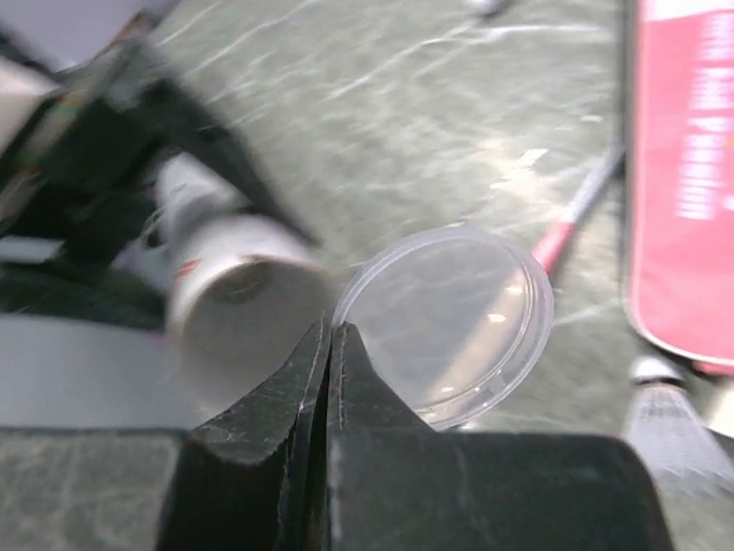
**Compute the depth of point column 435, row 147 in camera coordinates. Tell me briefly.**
It's about 47.1 cm away.

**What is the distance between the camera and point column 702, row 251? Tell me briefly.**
Around 32.9 cm.

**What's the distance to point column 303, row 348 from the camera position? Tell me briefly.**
About 12.2 cm.

